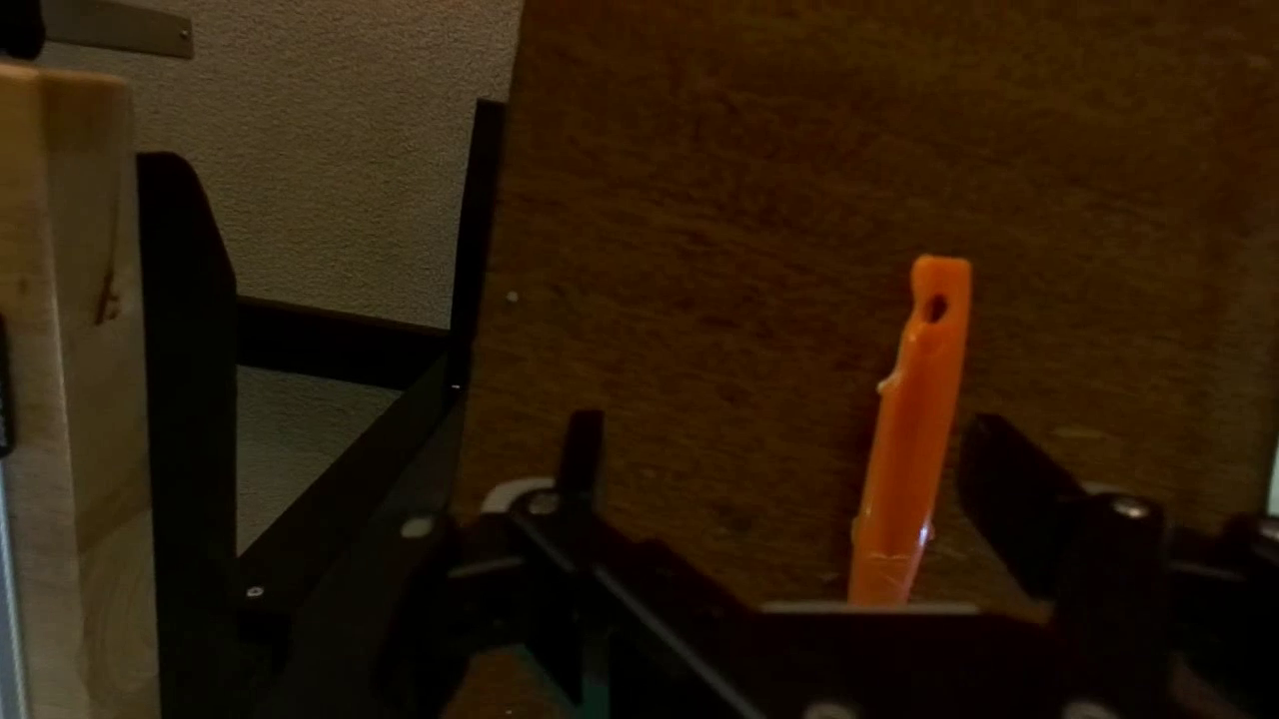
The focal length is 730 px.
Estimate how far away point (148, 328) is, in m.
0.204
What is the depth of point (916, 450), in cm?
18.2
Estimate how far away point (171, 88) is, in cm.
86.0
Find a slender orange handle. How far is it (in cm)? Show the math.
Location: (921, 385)
Endpoints: (876, 425), (947, 439)
Apparent size = √((947 − 876)² + (439 − 425)²) = 72 px
True size ≈ 1.8 cm
Distance from the camera = focal length × true size ÷ apparent size = 730 × 1.8 ÷ 72 = 18.2 cm
